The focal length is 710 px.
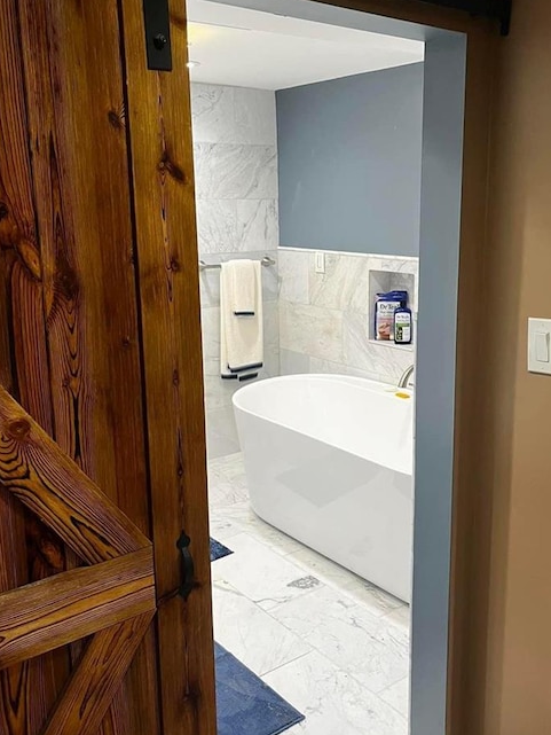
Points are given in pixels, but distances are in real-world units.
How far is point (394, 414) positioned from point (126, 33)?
2.95m

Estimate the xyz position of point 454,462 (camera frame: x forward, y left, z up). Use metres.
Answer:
(1.87, -0.48, -0.25)

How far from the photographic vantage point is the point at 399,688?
2530 mm

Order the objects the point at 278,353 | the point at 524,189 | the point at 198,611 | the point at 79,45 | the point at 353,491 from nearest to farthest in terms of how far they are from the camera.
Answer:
the point at 79,45
the point at 198,611
the point at 524,189
the point at 353,491
the point at 278,353

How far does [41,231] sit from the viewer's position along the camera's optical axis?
3.69 feet

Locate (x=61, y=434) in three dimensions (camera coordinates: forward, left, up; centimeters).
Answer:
(120, 35, -11)

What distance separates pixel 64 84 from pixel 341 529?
2.51 metres

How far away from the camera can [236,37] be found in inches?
116

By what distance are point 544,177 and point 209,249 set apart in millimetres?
2974

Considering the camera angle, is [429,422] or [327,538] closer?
[429,422]

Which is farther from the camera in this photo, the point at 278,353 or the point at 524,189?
the point at 278,353

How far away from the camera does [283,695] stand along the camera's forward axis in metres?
2.52

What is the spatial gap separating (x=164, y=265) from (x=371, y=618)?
217 centimetres

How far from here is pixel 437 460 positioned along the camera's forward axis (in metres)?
1.91

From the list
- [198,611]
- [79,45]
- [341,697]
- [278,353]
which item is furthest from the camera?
[278,353]

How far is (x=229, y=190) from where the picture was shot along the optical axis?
173 inches

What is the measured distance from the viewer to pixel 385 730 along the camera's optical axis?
234 cm

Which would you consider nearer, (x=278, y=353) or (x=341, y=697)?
(x=341, y=697)

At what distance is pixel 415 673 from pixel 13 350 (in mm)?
1572

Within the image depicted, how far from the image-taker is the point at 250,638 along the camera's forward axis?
2.84 meters

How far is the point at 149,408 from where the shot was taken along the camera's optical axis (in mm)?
1267

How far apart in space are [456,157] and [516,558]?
1.05 meters

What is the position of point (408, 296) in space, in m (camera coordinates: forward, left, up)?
(3.93, -0.75, 0.40)
